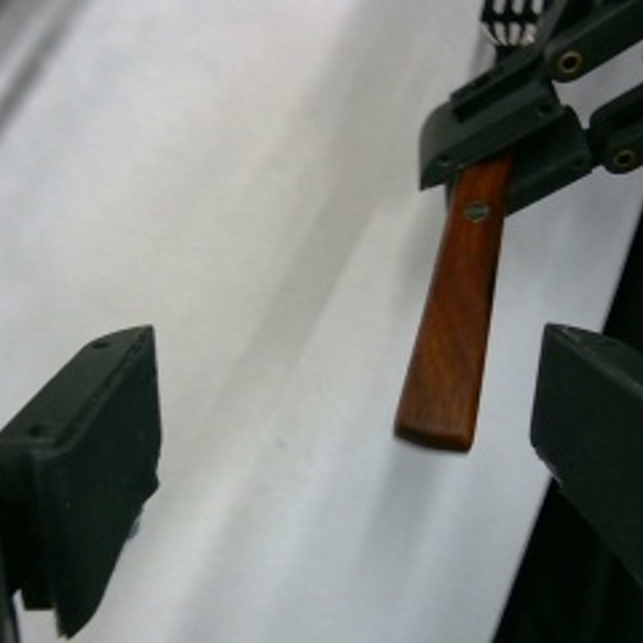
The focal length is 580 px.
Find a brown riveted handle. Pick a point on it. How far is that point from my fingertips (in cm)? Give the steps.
Where the fingertips would meet: at (352, 361), depth ≈ 11.4 cm
Brown riveted handle: at (438, 405), depth ≈ 12.5 cm
Forward = object depth − fingertip depth = 12.5 − 11.4 = 1.1 cm
Right of the fingertips ≈ 1.9 cm
Down from the fingertips ≈ 1.0 cm
Straight-line distance = √(forward² + right² + down²) = √(1.1² + 1.9² + 1.0²) = 2.4 cm
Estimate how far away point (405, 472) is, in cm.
19.3
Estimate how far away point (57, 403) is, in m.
0.074
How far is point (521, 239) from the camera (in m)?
0.213
